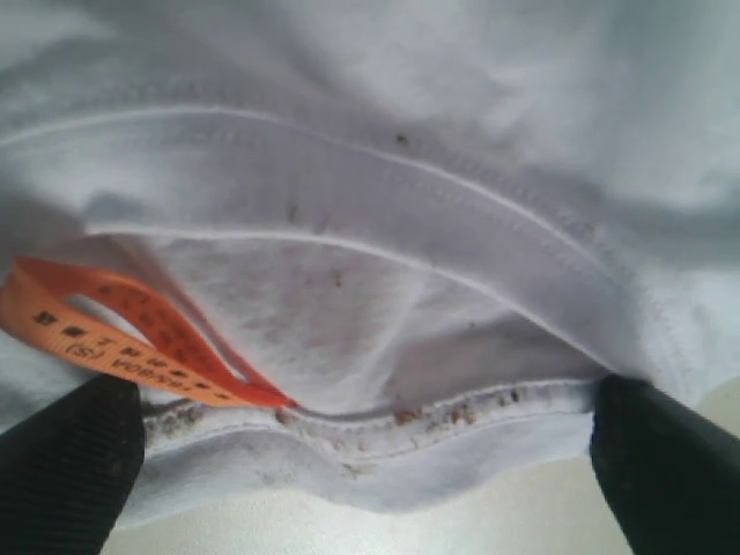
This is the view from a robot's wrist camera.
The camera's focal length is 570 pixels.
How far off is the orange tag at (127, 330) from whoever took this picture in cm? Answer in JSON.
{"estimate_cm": 9.6}

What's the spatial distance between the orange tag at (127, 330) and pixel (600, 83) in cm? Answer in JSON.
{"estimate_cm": 9.0}

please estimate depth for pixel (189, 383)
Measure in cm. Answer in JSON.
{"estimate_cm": 10.3}

